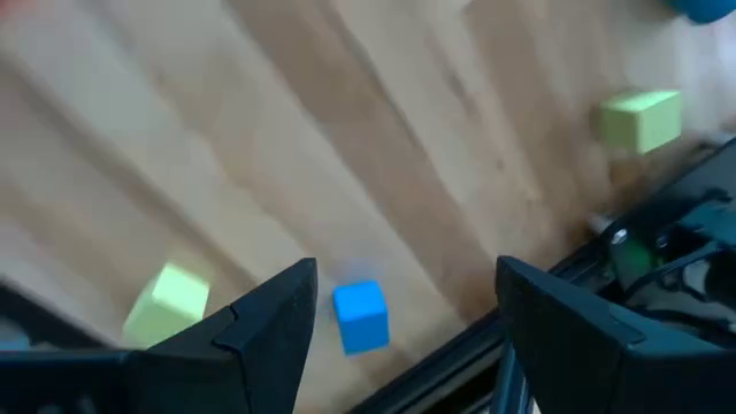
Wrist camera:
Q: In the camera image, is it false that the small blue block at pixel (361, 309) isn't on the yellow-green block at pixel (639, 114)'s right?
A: No.
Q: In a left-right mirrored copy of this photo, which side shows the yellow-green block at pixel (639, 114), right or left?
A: Left.
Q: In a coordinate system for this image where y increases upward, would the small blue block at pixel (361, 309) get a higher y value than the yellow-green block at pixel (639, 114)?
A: No.
